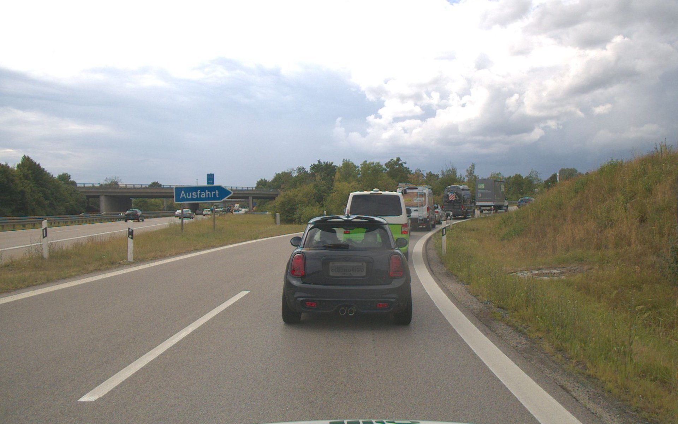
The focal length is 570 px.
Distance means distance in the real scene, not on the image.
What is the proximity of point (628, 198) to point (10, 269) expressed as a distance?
1699cm

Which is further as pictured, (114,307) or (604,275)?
(604,275)

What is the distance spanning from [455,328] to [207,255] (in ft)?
38.2

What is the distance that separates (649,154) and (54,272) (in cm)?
1864

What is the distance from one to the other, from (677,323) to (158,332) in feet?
24.7

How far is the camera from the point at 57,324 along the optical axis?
7.51 m

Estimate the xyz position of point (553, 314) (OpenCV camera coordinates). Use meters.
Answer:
(2.58, 1.24, 7.03)

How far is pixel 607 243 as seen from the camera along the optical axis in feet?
48.6

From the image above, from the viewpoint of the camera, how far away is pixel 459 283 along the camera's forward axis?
40.4 ft

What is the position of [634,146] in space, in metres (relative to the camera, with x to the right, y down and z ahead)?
(10.68, -2.16, 21.01)

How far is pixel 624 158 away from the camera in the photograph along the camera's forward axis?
21977 mm

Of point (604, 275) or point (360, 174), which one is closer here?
point (604, 275)

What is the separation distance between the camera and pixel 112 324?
297 inches

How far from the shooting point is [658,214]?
14.2 metres

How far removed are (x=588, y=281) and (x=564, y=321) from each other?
16.6 feet

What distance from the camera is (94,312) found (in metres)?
8.42

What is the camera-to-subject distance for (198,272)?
13.3 metres

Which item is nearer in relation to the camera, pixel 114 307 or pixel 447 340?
pixel 447 340

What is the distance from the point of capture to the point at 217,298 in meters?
9.79

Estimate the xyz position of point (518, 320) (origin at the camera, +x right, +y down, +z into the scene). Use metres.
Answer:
(2.53, 1.56, 8.31)

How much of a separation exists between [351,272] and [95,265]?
340 inches

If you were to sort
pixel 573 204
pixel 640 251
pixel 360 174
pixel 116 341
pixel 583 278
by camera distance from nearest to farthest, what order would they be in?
pixel 116 341 < pixel 583 278 < pixel 640 251 < pixel 573 204 < pixel 360 174

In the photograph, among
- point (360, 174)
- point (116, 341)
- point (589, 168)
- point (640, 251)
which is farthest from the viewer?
point (360, 174)
